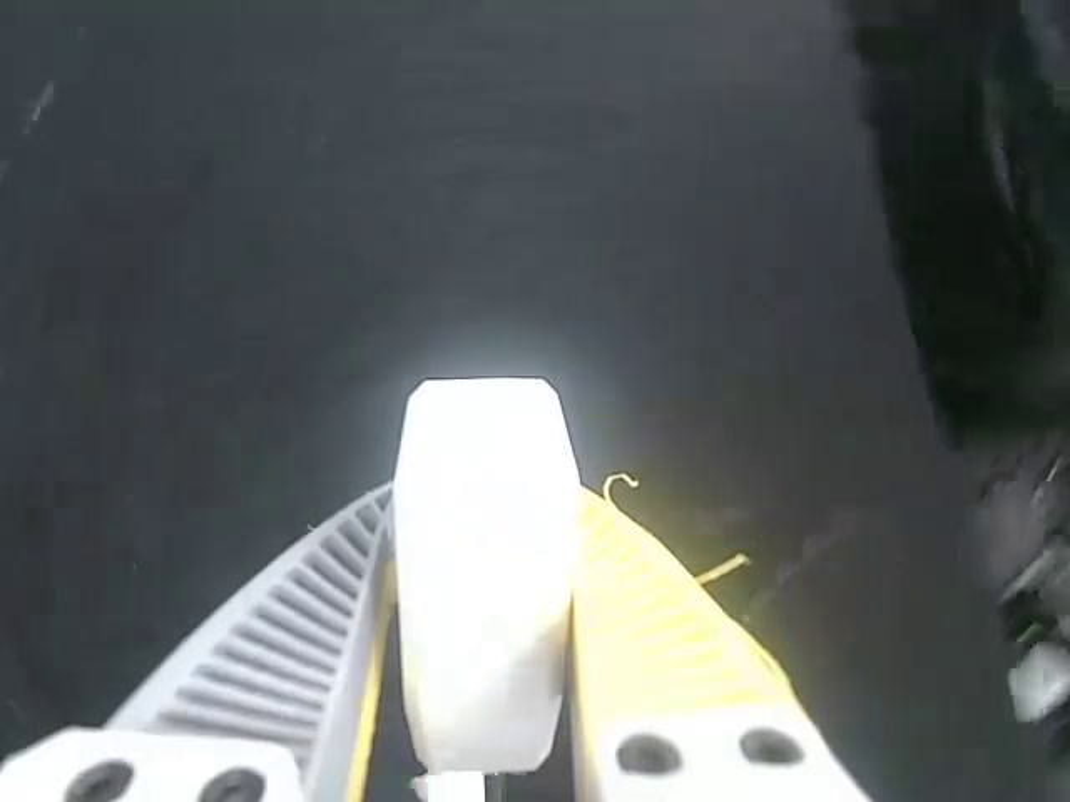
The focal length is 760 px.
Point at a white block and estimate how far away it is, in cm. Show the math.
Pixel: (489, 477)
Edges: (398, 576), (570, 576)
Apparent size = 570 − 398 = 172 px
Real size ≈ 2.4 cm
Distance from the camera = focal length × real size / apparent size = 760 × 2.4 / 172 = 10.6 cm
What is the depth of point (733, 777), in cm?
7.0
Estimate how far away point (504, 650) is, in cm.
10.8
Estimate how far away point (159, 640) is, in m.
0.231
